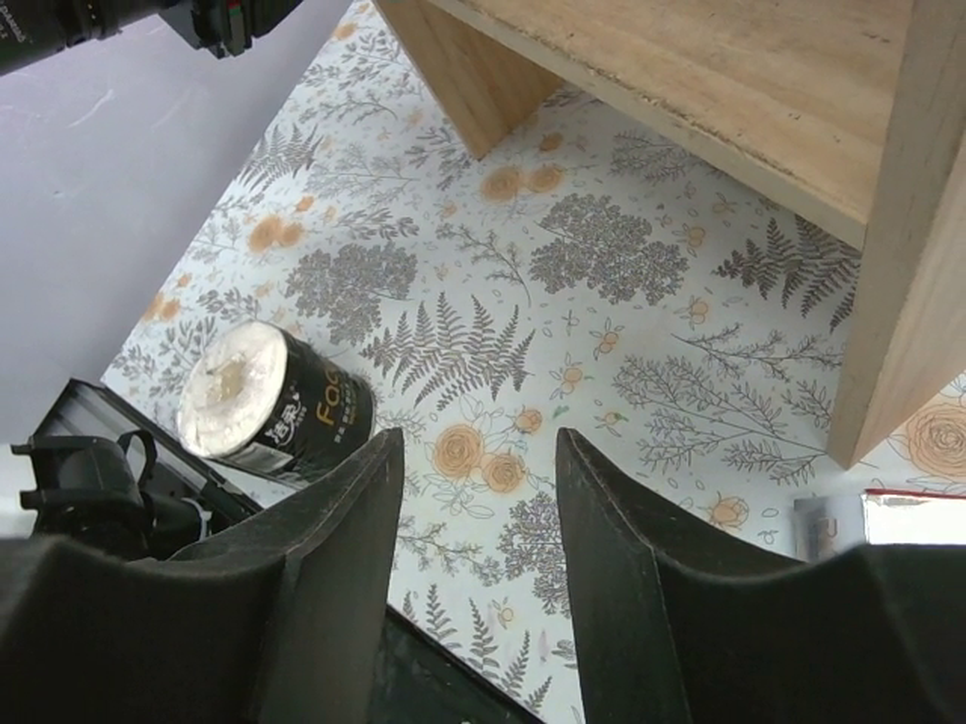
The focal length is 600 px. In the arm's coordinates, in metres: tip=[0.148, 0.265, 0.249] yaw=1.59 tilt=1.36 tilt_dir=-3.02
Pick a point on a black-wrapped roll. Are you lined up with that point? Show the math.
Black-wrapped roll: pixel (279, 400)
Where the gripper would land, going straight down: (662, 569)
Error right in the picture ≈ -0.209 m
Error up in the picture ≈ 0.103 m
Picture right, in the arm's axes = (cos(yaw), sin(yaw)) = (cos(1.59), sin(1.59)) = (-0.019, 1.000)
Picture up, in the arm's axes = (-sin(yaw), cos(yaw)) = (-1.000, -0.019)
Move = error right × picture right + error up × picture up = -0.209 × (-0.019, 1.000) + 0.103 × (-1.000, -0.019) = (-0.099, -0.211) m
New position = tip + move = (0.148, 0.265) + (-0.099, -0.211) = (0.049, 0.054) m
Length of the move = √((-0.099)² + (-0.211)²) = 0.233 m
Lined up (within 0.02 m)? 0.233 ≥ 0.02, so no
